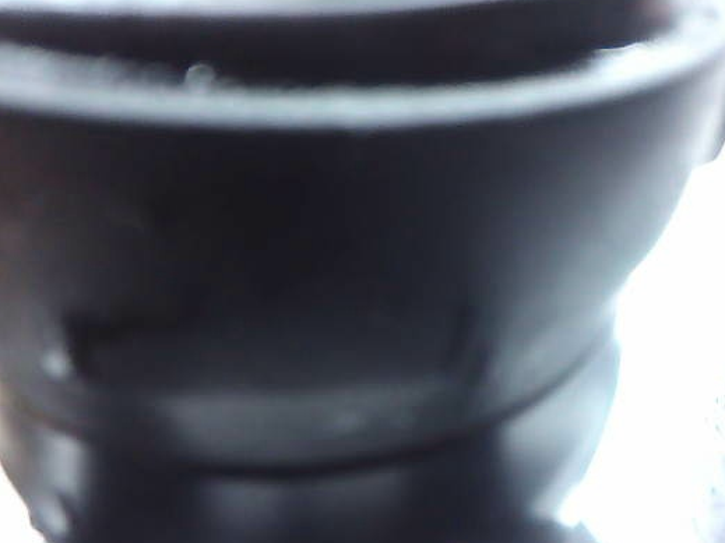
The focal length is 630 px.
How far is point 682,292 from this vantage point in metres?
0.314

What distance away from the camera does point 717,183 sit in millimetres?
385

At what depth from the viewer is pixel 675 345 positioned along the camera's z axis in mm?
285

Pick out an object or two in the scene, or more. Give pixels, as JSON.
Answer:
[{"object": "thermos", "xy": [310, 278]}]

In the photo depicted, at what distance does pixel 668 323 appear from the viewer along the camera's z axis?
0.974ft

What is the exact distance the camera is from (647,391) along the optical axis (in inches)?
10.39

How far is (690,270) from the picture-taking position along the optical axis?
32.6 centimetres

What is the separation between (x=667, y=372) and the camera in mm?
272
